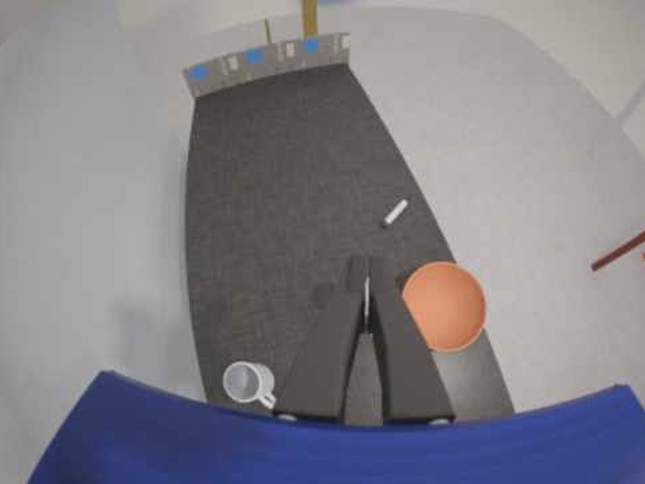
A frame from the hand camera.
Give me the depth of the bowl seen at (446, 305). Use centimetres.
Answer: The bowl seen at (446, 305) sits about 53.1 centimetres away.
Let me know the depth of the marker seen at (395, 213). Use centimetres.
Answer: 62.2 centimetres or so.
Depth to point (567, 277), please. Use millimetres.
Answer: 1376 millimetres.
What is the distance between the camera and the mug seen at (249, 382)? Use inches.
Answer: The depth is 19.6 inches.
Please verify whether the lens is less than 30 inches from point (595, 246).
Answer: No.
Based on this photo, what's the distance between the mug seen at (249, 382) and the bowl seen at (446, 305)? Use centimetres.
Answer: Straight line: 42.9 centimetres.
